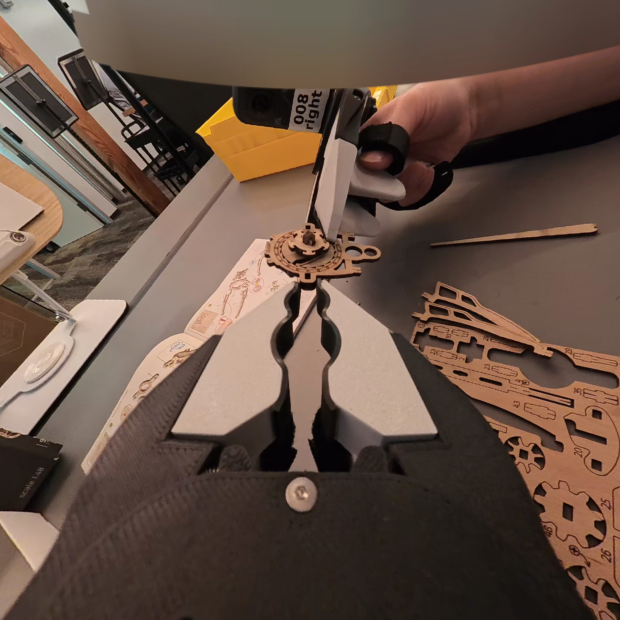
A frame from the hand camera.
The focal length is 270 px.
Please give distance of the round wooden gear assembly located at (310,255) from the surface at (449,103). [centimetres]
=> Approximately 17.0 cm
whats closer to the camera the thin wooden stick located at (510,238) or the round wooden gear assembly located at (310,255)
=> The round wooden gear assembly
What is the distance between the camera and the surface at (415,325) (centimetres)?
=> Approximately 19.6 cm
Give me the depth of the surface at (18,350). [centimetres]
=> Approximately 198.6 cm
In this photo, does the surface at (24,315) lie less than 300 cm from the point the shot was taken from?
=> Yes
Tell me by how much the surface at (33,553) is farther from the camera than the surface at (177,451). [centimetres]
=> Approximately 11.9 cm
